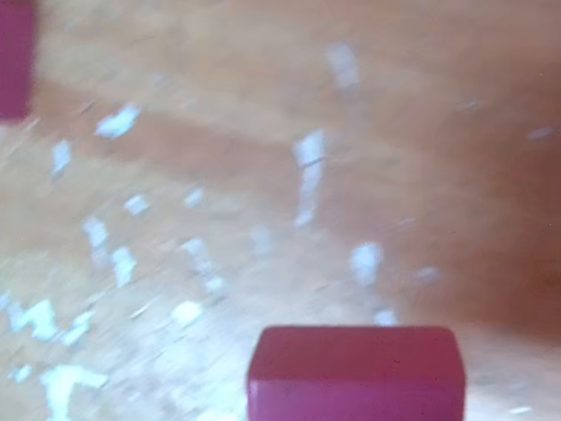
Distance of the spot at (483, 263) from the lens? Answer in a sentence. -> The camera is 13.3 cm from the spot at (483, 263).
Given the spot at (236, 319) and the spot at (529, 217), return the one closer to the camera. Answer in a sentence. -> That would be the spot at (529, 217).
Estimate the camera's range to the spot at (174, 284). Tell me briefly. -> 16.2 cm, roughly.
How much distance separates the camera from the spot at (274, 297)? Tell me briefly. -> Close to 15.3 cm.
If you measured straight from the spot at (179, 332) to the spot at (236, 319) with a ruler, what would you get? Tell me briefly. -> approx 1.8 cm
Compute the depth of the spot at (179, 332) in camera coordinates. Answer in a sentence. -> The camera is 16.4 cm from the spot at (179, 332).
Does the gap between the lens and the spot at (183, 314) exceed 9 cm? -> Yes.
